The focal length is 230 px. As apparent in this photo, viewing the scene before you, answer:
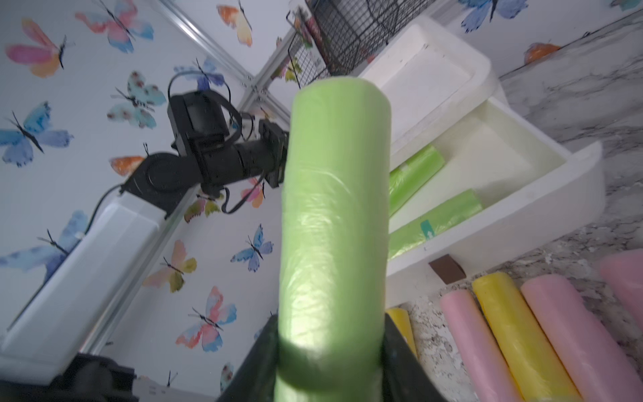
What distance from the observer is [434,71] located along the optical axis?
306 mm

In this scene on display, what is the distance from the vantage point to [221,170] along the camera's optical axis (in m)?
0.329

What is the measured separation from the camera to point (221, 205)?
691mm

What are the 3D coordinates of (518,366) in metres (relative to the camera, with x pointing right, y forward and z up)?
(0.225, 0.258, -0.178)

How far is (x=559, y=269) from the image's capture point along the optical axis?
30.4cm

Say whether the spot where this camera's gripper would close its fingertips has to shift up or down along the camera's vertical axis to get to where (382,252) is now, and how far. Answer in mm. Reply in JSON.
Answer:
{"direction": "up", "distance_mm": 32}

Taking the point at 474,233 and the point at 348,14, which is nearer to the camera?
the point at 474,233

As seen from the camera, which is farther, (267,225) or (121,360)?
(267,225)

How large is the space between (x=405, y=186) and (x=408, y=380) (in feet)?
0.891

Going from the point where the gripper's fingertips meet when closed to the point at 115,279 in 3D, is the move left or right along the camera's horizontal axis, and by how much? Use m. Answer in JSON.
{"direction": "left", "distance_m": 0.228}

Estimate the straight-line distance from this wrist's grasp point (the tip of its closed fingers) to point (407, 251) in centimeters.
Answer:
15.6

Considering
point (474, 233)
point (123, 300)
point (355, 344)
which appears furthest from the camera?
point (123, 300)

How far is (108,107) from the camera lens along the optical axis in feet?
1.841

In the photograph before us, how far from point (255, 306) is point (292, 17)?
74.9cm

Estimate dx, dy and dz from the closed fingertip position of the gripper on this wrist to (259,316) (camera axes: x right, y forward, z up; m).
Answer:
(-0.196, 0.598, -0.284)

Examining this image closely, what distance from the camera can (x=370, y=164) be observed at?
0.088 m

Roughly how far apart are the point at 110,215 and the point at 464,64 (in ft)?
1.396

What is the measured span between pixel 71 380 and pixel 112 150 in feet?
1.614

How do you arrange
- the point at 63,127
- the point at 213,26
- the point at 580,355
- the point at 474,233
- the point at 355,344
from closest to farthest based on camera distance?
the point at 355,344, the point at 474,233, the point at 580,355, the point at 63,127, the point at 213,26

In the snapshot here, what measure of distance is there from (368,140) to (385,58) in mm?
358

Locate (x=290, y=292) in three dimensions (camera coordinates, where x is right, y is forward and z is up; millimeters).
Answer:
(-12, 81, -31)

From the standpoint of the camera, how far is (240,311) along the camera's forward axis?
66.2 cm

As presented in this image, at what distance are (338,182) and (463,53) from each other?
27.6cm

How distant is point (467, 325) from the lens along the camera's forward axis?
12.28 inches

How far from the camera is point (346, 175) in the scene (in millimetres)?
84

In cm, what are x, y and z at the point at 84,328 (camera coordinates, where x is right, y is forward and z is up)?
(-24.8, 23.3, -12.5)

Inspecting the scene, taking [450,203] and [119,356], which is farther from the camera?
[119,356]
